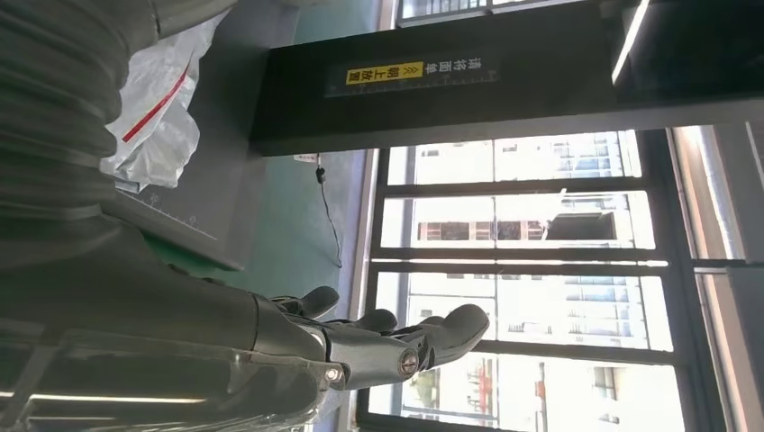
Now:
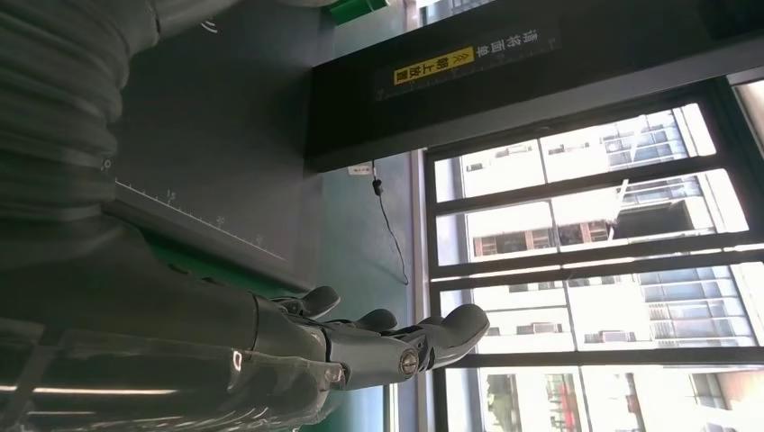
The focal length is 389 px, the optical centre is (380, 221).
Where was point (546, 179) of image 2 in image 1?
[494, 177]
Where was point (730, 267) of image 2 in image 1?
[639, 278]
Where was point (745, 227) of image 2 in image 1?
[653, 246]
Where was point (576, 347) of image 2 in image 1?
[496, 337]
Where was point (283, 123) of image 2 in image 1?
[231, 105]
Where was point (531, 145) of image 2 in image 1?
[485, 142]
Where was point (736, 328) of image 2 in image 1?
[635, 330]
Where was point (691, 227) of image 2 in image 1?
[615, 237]
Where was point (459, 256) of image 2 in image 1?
[402, 239]
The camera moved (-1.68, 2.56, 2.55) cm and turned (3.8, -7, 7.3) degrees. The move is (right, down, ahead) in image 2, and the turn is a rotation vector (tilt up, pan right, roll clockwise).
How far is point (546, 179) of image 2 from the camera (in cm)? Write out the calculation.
Match in image 1: (494, 177)
Lens distortion: small
With the camera's turn undone = (494, 177) rotated by (-3.8, 7, -7.3) degrees = (541, 184)
Disparity in x = 541 - 546 = -5 px, too small to triangulate
Estimated depth ≈ 285.1 cm
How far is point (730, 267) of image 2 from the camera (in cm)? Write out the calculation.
Match in image 1: (639, 278)
Lens distortion: small
With the camera's turn undone = (639, 278) rotated by (-3.8, 7, -7.3) degrees = (725, 271)
Disparity in x = 725 - 730 = -5 px, too small to triangulate
Estimated depth ≈ 221.5 cm
